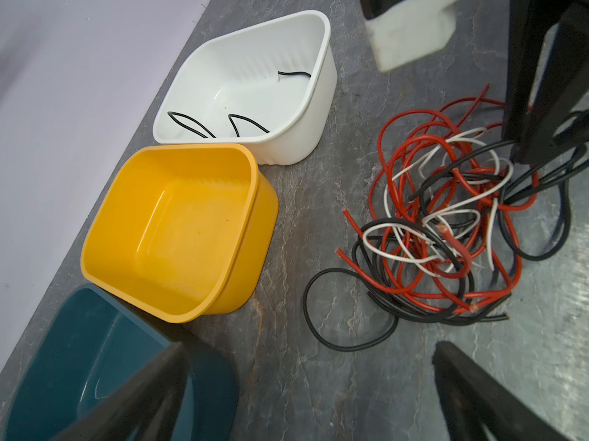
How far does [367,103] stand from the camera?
0.28m

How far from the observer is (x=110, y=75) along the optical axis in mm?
507

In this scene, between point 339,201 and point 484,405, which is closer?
point 484,405

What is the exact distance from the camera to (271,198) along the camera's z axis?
0.26 m

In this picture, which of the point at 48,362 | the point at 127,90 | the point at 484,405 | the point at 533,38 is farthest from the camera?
the point at 127,90

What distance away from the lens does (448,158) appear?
0.21 metres

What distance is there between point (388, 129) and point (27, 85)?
1.897 feet

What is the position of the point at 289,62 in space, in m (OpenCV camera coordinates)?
(-0.006, -0.203, 0.339)

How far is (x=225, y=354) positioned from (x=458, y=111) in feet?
1.03

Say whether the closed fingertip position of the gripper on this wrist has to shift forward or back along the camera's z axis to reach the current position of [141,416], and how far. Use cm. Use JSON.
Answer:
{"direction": "back", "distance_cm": 2.1}

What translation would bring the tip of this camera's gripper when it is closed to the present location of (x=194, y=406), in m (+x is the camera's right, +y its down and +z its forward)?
(-0.072, 0.070, 0.081)

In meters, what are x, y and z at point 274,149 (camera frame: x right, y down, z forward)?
(-0.020, -0.068, 0.255)

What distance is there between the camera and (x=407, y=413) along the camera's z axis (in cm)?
17.1

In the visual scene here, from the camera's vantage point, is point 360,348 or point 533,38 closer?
point 533,38

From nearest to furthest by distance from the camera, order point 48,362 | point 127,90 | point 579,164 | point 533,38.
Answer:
point 533,38, point 579,164, point 48,362, point 127,90

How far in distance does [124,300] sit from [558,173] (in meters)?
0.39

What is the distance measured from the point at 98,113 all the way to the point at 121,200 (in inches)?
10.84

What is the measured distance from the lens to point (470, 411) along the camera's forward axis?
0.245 feet

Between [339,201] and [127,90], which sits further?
[127,90]

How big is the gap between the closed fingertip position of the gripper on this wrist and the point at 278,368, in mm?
150

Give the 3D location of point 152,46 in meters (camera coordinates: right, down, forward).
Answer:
(-0.309, -0.356, 0.551)

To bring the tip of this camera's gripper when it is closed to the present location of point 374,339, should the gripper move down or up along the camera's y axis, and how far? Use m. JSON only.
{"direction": "down", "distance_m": 0.038}

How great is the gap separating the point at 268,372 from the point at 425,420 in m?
0.13

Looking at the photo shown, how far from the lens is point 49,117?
453 millimetres

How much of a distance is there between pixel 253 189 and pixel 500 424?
0.641 feet

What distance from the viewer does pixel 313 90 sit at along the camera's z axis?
0.23 m

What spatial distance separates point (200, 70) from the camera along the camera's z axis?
0.38 m
